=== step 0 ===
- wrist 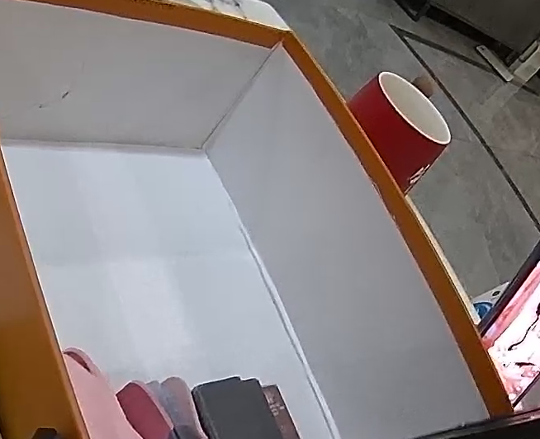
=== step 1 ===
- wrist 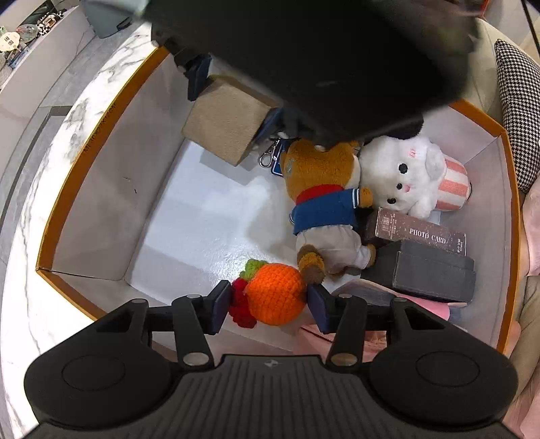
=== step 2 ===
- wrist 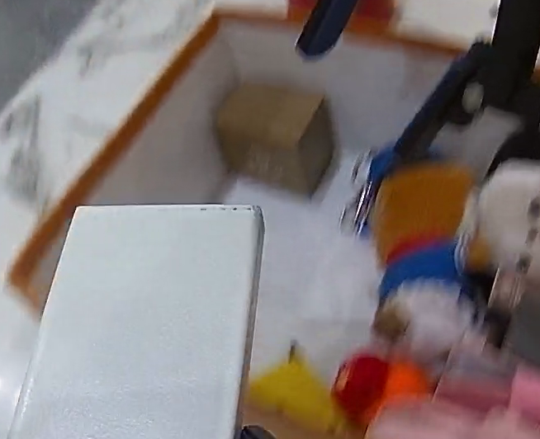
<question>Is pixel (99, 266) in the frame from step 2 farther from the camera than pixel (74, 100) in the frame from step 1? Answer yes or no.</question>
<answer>No.</answer>
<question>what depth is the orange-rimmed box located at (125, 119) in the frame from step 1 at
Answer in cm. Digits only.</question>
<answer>15.9</answer>
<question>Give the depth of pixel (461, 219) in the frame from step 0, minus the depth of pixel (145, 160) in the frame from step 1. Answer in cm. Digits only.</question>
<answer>148.5</answer>
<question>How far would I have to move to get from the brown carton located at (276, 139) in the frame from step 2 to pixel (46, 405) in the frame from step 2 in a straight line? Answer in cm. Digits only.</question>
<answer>27.3</answer>
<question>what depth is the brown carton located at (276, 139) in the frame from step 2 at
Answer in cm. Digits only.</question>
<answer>37.9</answer>
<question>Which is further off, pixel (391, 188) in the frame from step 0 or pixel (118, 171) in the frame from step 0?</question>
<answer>pixel (118, 171) in the frame from step 0</answer>
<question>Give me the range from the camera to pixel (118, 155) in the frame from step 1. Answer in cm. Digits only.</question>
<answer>16.8</answer>
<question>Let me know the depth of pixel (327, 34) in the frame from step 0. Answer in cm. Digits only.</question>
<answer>196.2</answer>
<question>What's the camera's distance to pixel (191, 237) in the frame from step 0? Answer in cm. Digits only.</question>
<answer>38.5</answer>
